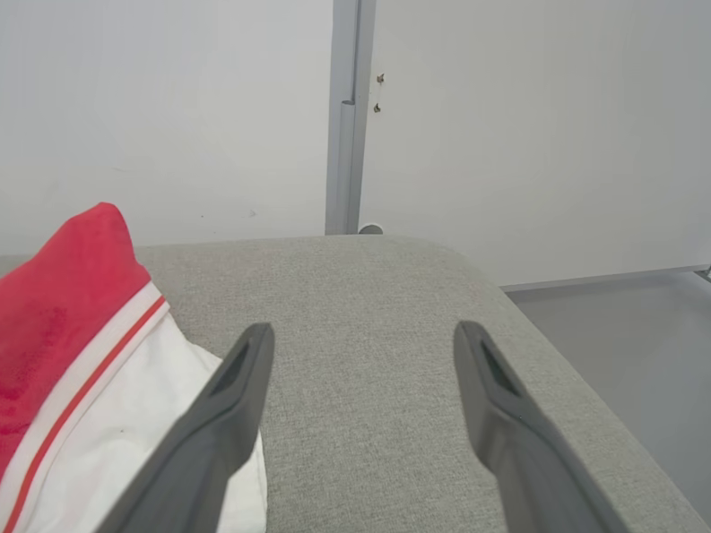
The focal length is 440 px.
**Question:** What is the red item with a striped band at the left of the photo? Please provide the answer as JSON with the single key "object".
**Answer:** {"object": "piece of cloth"}

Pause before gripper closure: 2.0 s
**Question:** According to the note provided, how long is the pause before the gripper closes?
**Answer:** The pause before the gripper closes is 2.0 s.

**Question:** Looking at this photo, what's the depth of the point at (611, 227)? Round it. Answer in a sentence.
**Answer:** The point at (611, 227) sits 82 centimeters from the camera.

**Question:** Give the range difference of the point at (564, 200) relative to the point at (592, 511). Round it. Answer in a sentence.
**Answer:** From the camera, the point at (564, 200) is more distant than the point at (592, 511) by 69 centimeters.

**Question:** i need the depth for the spot at (140, 439)
Round it. Answer in a sentence.
**Answer:** Along the camera's viewing axis, the spot at (140, 439) is 22 centimeters out.

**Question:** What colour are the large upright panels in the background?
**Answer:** The large upright panels in the background are white.

**Question:** Seen from the camera, which is farther off, the point at (229, 461) or the point at (161, 116)? Answer in a sentence.
**Answer:** Looking at the point at (229, 461) and the point at (161, 116), the one further back is the point at (161, 116).

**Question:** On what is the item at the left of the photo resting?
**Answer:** It is resting on a flat, textured grey surface.

